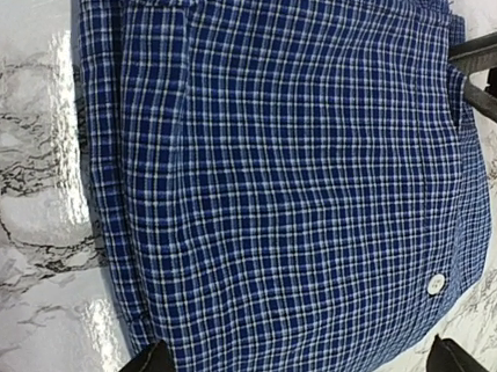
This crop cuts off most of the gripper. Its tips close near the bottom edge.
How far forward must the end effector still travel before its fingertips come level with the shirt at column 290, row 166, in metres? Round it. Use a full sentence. In the gripper's forward direction, the gap from the tips to the shirt at column 290, row 166 measures 0.08 m.
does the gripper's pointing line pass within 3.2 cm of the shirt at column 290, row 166 yes
